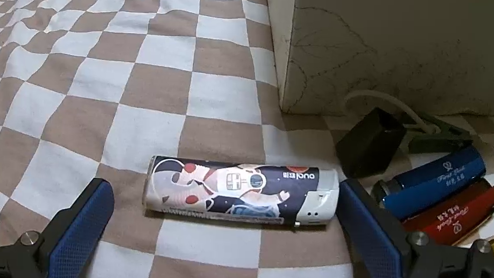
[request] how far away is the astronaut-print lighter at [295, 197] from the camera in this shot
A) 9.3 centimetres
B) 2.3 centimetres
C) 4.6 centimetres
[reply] A)
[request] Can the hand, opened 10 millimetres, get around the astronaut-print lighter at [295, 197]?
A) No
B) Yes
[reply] A)
